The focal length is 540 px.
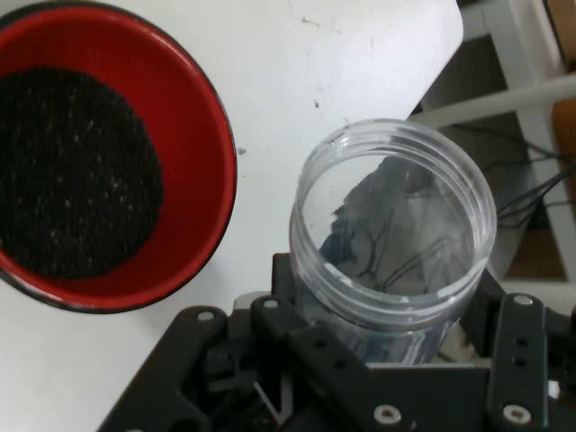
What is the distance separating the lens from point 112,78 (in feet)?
1.019

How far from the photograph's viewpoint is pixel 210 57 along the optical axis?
1.284 feet

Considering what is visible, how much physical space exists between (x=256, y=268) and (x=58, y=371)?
15.5cm

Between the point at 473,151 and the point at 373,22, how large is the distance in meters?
0.864

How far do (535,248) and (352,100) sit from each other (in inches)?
47.70

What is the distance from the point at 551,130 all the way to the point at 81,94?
100.9 cm

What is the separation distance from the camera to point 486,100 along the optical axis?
106.5 cm

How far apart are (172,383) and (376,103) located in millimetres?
455

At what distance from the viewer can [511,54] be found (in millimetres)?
1028

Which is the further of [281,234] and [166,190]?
[281,234]

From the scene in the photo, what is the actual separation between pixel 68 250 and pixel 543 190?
109.4cm

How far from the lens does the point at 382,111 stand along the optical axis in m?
0.536

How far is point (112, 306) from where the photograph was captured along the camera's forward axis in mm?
263

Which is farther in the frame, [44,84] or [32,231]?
[44,84]

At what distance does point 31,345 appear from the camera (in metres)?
0.296

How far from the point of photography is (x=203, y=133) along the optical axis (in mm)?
323

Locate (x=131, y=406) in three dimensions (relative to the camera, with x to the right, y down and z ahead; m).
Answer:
(-0.030, 0.036, 0.104)

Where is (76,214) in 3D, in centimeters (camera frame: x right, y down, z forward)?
(-10.3, 0.0, 26.6)

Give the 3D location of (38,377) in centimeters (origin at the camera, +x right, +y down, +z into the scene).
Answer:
(-13.6, 8.8, 29.8)

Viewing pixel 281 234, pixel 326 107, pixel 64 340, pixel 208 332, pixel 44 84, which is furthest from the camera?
pixel 326 107

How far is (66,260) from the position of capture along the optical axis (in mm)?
271

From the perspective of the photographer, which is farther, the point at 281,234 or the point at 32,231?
the point at 281,234

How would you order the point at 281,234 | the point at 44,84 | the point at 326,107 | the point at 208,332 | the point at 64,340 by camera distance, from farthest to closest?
the point at 326,107 → the point at 281,234 → the point at 64,340 → the point at 44,84 → the point at 208,332
